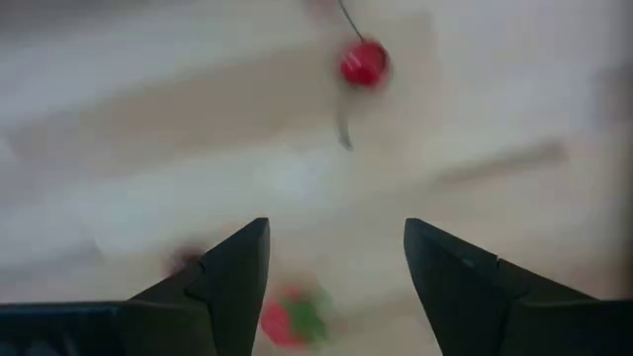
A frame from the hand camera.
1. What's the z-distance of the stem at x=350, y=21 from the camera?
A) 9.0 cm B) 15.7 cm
B
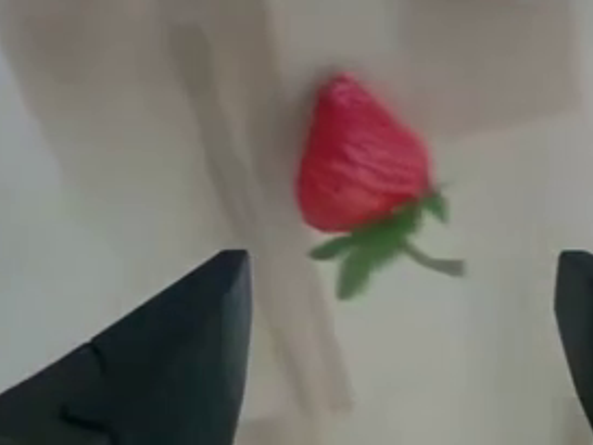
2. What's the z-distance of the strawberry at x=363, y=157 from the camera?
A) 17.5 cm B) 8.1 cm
A
